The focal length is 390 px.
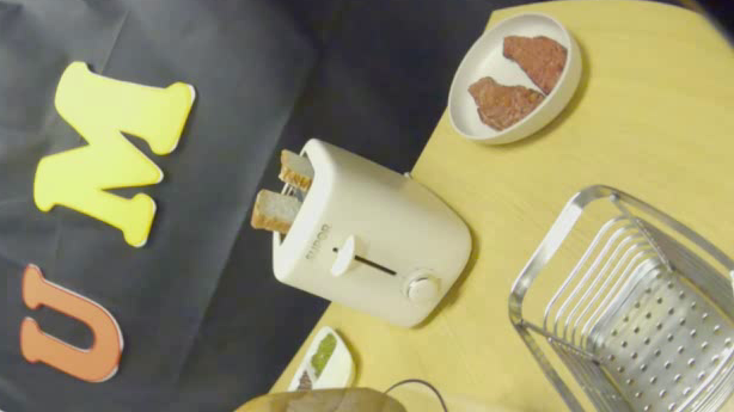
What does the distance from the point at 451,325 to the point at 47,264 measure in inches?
30.83

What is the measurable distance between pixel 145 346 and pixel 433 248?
2.231 feet

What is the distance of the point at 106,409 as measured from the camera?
613 mm

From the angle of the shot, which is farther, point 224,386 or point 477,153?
point 224,386

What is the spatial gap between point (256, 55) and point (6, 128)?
0.558m

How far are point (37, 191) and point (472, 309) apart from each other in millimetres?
808

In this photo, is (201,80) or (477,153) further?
(201,80)

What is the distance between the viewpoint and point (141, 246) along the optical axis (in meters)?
0.645

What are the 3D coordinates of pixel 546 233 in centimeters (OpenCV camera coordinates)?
(15.0, 1.5, 29.1)

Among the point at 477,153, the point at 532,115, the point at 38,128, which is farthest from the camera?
the point at 38,128

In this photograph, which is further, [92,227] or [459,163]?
[92,227]

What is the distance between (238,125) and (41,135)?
0.424m

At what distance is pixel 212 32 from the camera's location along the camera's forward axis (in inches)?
21.97

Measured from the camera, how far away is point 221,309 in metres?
0.691

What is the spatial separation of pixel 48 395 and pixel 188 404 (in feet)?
1.214

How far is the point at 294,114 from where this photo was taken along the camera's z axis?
24.36 inches

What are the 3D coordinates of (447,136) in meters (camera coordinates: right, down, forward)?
(0.120, -0.115, 0.540)

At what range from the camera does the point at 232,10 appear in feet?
1.801

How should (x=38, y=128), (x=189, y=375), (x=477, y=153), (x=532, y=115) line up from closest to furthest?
(x=532, y=115) → (x=477, y=153) → (x=38, y=128) → (x=189, y=375)

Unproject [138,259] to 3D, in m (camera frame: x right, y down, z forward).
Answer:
(-0.443, 0.106, 0.648)

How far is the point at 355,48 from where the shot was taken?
1.972 ft

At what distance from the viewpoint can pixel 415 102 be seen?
0.641 meters

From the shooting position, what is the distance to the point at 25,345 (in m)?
0.559
